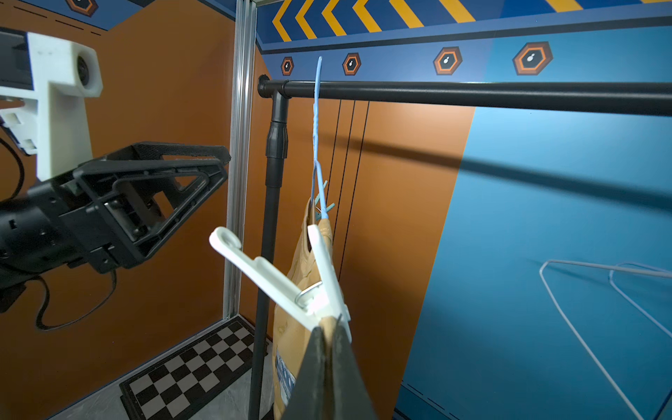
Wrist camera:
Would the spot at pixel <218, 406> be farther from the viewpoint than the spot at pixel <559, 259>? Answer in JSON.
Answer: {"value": true}
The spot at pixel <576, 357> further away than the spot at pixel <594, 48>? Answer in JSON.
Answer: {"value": true}
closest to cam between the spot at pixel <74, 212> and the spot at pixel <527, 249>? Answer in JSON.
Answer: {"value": "spot at pixel <74, 212>"}
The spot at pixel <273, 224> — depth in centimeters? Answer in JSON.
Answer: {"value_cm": 38.3}
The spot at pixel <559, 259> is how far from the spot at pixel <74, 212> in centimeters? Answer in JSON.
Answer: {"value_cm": 57.2}
